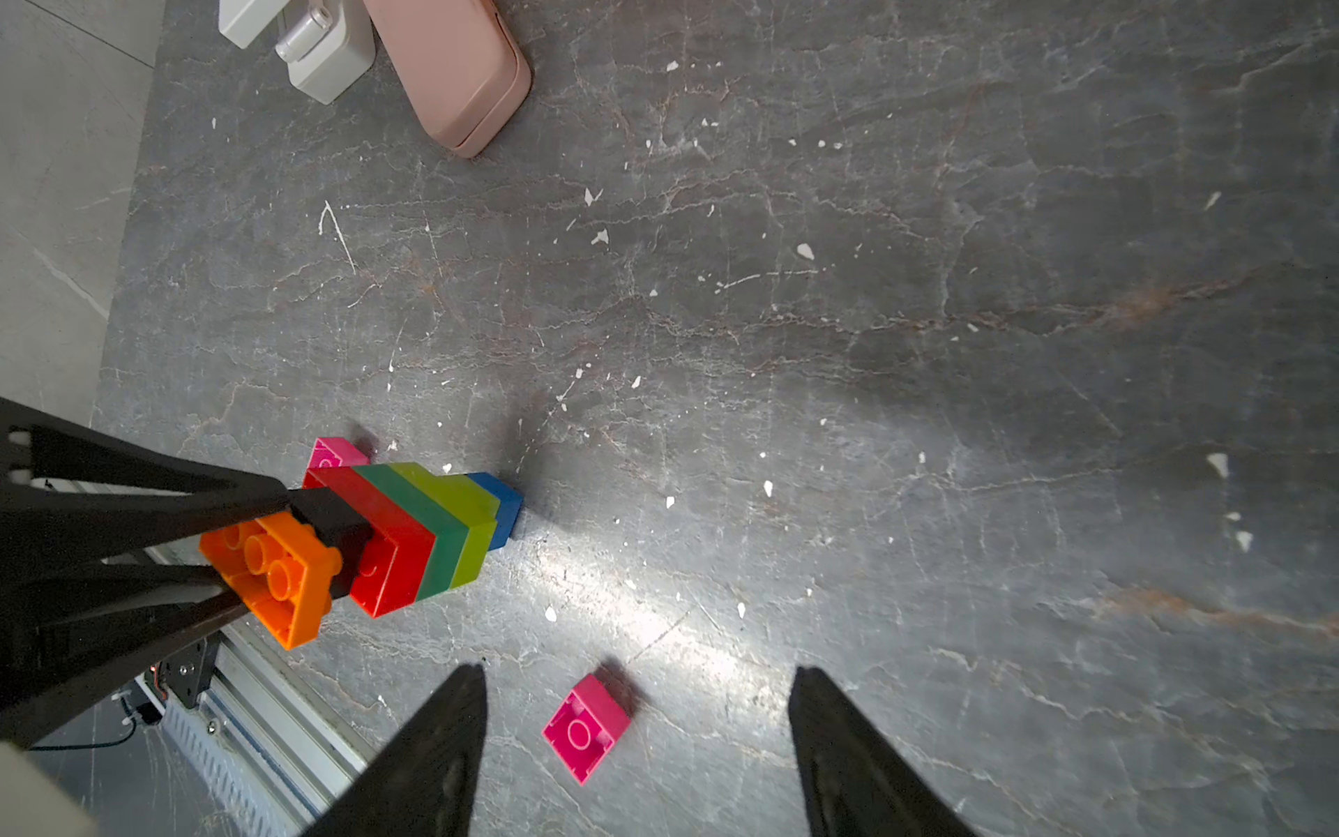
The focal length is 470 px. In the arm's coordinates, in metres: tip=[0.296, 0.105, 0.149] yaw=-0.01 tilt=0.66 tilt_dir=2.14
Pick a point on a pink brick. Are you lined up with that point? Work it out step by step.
Pink brick: pixel (586, 725)
Where the gripper would land if it went straight down: (762, 557)
Offset right in the picture ≈ -0.084 m
Offset up in the picture ≈ -0.080 m
Picture right, in the arm's axes = (cos(yaw), sin(yaw)) = (cos(-0.01), sin(-0.01)) = (1.000, -0.010)
Picture up, in the arm's axes = (-sin(yaw), cos(yaw)) = (0.010, 1.000)
Move = offset right * picture right + offset up * picture up = -0.084 * (1.000, -0.010) + (-0.080) * (0.010, 1.000) = (-0.085, -0.079) m
Goal = tip + move = (0.296, 0.105) + (-0.085, -0.079) = (0.211, 0.026) m
Distance to move = sqrt((-0.085)^2 + (-0.079)^2) = 0.116 m
Lined up (within 0.02 m)? 0.116 >= 0.02, so no
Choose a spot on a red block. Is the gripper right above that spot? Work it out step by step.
Red block: pixel (428, 537)
Where the gripper would land if it went straight down: (762, 557)
Offset right in the picture ≈ -0.126 m
Offset up in the picture ≈ 0.012 m
Picture right, in the arm's axes = (cos(yaw), sin(yaw)) = (cos(-0.01), sin(-0.01)) = (1.000, -0.010)
Picture up, in the arm's axes = (-sin(yaw), cos(yaw)) = (0.010, 1.000)
Move = offset right * picture right + offset up * picture up = -0.126 * (1.000, -0.010) + 0.012 * (0.010, 1.000) = (-0.126, 0.013) m
Goal = tip + move = (0.296, 0.105) + (-0.126, 0.013) = (0.170, 0.118) m
Distance to move = sqrt((-0.126)^2 + 0.013^2) = 0.127 m
Lined up (within 0.02 m)? 0.127 >= 0.02, so no
